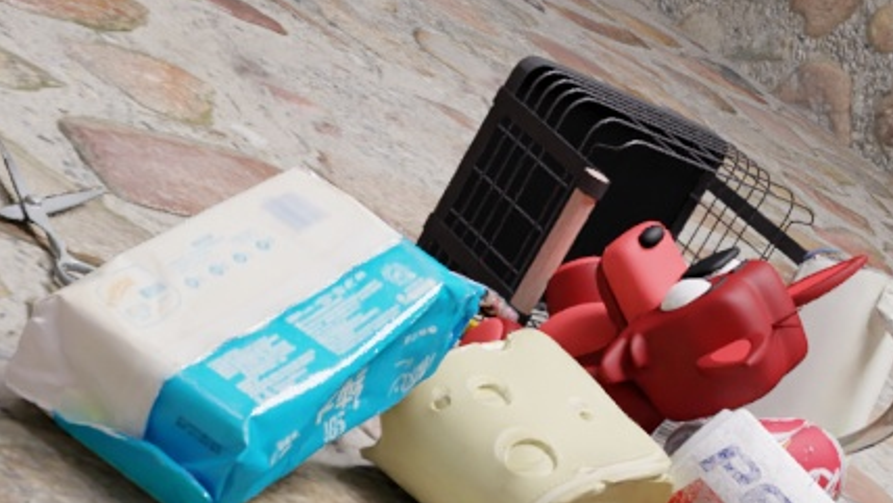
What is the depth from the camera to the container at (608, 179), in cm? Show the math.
Edges: (495, 92), (799, 263)
Physical size across the view ~ 23.1 cm
Apparent size = sqrt((799 - 495)**2 + (263 - 92)**2) = 349 px
Focal length ~ 1910 px
Depth = focal length * physical size / apparent size = 1910 * 23.1 / 349 = 126.4 cm
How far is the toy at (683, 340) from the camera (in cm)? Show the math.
Edges: (548, 275), (857, 273)
Physical size across the view ~ 17.1 cm
Apparent size = sqrt((857 - 548)**2 + (275 - 273)**2) = 309 px
Depth = focal length * physical size / apparent size = 1910 * 17.1 / 309 = 105.7 cm
